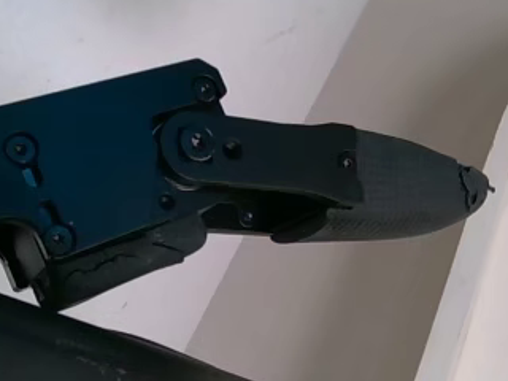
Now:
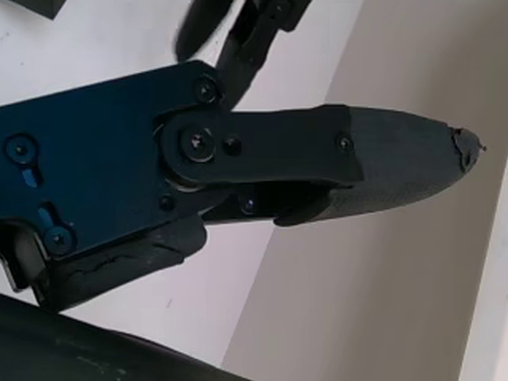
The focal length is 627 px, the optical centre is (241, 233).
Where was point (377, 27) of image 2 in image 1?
[363, 61]
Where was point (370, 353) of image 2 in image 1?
[323, 376]
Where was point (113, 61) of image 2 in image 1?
[94, 61]
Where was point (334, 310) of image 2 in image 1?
[292, 331]
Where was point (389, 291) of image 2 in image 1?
[348, 318]
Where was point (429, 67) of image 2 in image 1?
[409, 105]
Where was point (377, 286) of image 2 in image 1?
[336, 312]
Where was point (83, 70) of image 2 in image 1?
[62, 67]
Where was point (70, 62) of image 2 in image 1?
[50, 57]
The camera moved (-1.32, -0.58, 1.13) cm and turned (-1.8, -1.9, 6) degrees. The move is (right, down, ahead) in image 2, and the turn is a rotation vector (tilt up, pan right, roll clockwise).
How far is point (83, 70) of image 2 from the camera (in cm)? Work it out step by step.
Same point in image 1: (62, 67)
Lens distortion: small
Corrected for the turn = (62, 67) rotated by (1.8, 1.9, -6) degrees = (66, 66)
Disparity in x = 66 - 83 = -17 px
Pixels from centre = 66 - 241 = -175 px
Depth = (focal length * move right - pixels from centre * move ahead) / disparity = (627 * (-1.32) - (-175) * 1.13) / (-17) = (-827.64 - (-197.75)) / (-17) = -629.89 / (-17) = 37.1 cm
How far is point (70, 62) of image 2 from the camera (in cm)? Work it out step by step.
Same point in image 1: (50, 57)
Lens distortion: small
Corrected for the turn = (50, 57) rotated by (1.8, 1.9, -6) degrees = (53, 57)
Disparity in x = 53 - 70 = -17 px
Pixels from centre = 53 - 241 = -188 px
Depth = (focal length * move right - pixels from centre * move ahead) / disparity = (627 * (-1.32) - (-188) * 1.13) / (-17) = (-827.64 - (-212.44)) / (-17) = -615.2 / (-17) = 36.2 cm
